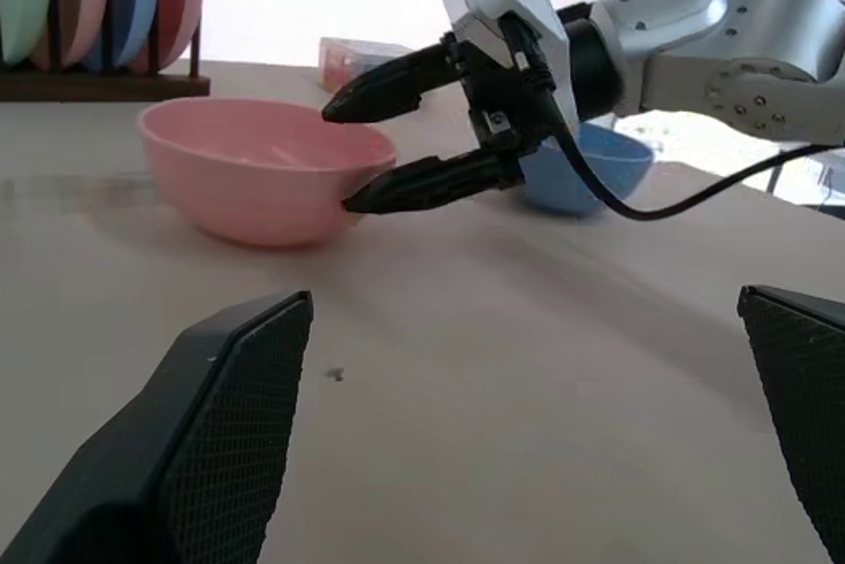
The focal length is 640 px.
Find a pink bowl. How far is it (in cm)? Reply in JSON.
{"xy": [238, 188], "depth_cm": 29.2}
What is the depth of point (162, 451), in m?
0.060
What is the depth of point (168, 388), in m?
0.068
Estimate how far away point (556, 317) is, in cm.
32.4
